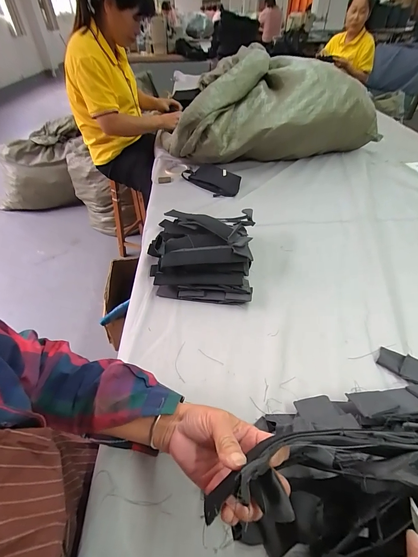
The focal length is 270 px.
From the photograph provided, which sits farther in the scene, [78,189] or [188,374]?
[78,189]

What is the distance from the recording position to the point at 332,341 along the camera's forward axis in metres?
0.496

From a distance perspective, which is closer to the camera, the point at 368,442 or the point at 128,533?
the point at 368,442

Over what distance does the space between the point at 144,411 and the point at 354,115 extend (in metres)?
1.174

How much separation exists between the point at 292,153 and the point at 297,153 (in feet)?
0.072

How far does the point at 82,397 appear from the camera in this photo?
1.045ft

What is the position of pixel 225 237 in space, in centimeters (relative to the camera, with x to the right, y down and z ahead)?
(3.7, -9.2, 61.0)

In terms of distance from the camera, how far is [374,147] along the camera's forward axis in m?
1.130

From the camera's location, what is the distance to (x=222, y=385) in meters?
0.440

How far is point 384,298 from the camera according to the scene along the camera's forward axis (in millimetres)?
575

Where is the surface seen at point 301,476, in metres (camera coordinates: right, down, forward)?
(0.119, 0.254, 0.350)

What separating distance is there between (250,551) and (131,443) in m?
0.188

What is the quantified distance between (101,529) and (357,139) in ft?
4.450

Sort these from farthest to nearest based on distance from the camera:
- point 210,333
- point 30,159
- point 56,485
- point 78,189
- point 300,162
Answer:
point 30,159 → point 78,189 → point 300,162 → point 210,333 → point 56,485

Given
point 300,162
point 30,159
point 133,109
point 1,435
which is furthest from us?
point 30,159

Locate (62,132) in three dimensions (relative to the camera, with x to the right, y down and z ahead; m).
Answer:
(-1.204, -1.200, 2.247)

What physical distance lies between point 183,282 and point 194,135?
23.94 inches

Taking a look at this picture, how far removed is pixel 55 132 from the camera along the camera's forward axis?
7.388ft

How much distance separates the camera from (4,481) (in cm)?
20.6

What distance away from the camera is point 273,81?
106.1cm

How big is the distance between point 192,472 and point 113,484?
14.6 centimetres

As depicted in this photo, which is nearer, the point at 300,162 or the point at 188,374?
the point at 188,374

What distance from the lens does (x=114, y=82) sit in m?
1.109
